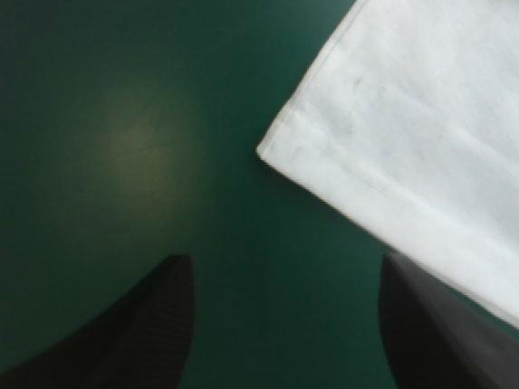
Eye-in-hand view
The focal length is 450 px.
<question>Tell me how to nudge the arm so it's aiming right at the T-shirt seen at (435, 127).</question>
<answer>Right 5.6 centimetres, up 2.6 centimetres.</answer>
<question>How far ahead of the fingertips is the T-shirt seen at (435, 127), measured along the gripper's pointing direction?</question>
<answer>6.5 centimetres.</answer>
